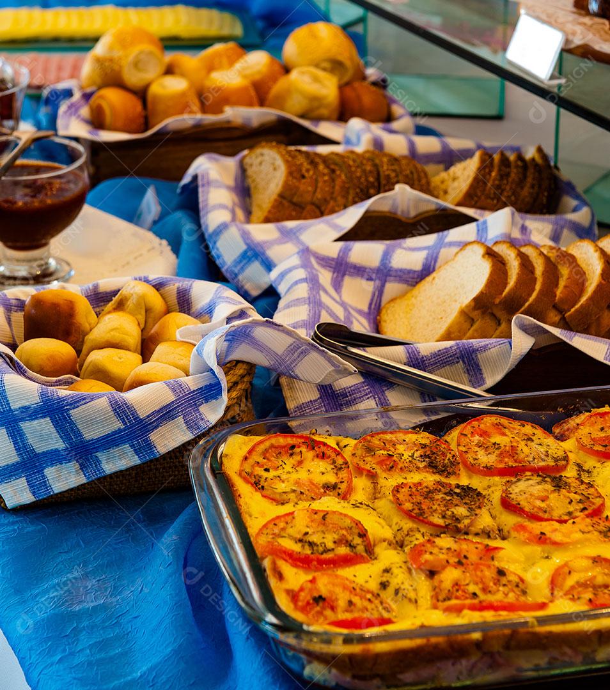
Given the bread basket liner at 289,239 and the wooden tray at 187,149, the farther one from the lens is the wooden tray.
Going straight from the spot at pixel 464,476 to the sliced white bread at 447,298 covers 0.229 metres.
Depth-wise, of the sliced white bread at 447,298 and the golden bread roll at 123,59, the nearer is the sliced white bread.
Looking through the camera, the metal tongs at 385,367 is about 0.917 metres away.
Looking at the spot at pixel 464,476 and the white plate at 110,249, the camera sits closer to the spot at pixel 464,476.
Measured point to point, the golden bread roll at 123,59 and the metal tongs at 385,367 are 0.601 metres apart.
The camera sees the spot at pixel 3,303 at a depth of 0.922 metres.
